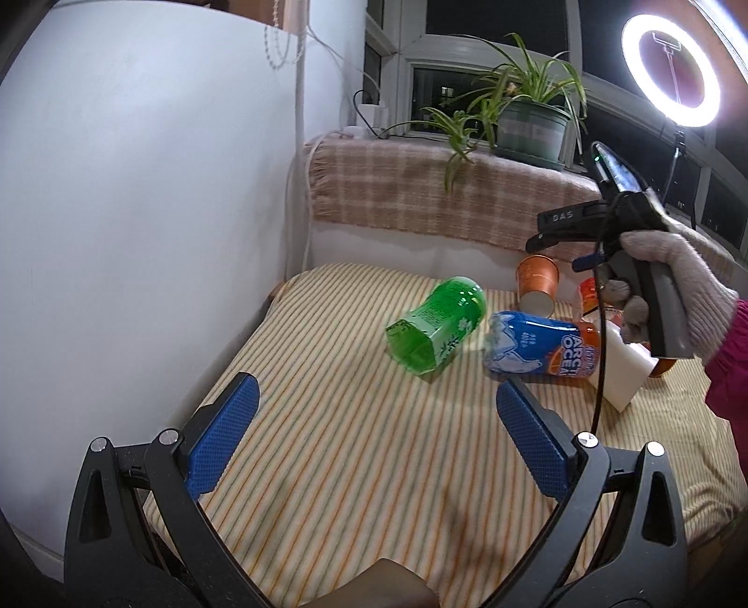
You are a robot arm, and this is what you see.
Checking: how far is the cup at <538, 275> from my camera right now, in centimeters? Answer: 35.2 cm
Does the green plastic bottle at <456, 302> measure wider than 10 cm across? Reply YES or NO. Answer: NO
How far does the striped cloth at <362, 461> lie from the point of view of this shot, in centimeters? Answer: 19.8 cm
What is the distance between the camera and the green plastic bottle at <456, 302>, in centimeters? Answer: 28.7 cm
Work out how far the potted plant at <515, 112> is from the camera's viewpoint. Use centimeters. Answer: 37.7 cm
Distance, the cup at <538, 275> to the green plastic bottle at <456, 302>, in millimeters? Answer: 163 mm
